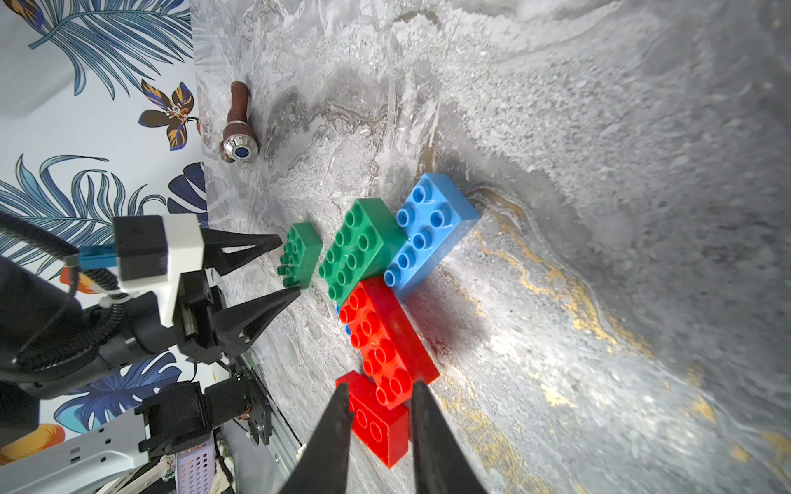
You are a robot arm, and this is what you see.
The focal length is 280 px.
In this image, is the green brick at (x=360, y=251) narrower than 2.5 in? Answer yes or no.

yes

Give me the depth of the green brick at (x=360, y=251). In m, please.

roughly 0.16 m

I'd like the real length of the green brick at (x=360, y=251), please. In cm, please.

roughly 6 cm

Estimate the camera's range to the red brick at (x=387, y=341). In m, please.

roughly 0.15 m

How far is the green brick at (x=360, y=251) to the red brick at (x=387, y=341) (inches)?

roughly 2 in

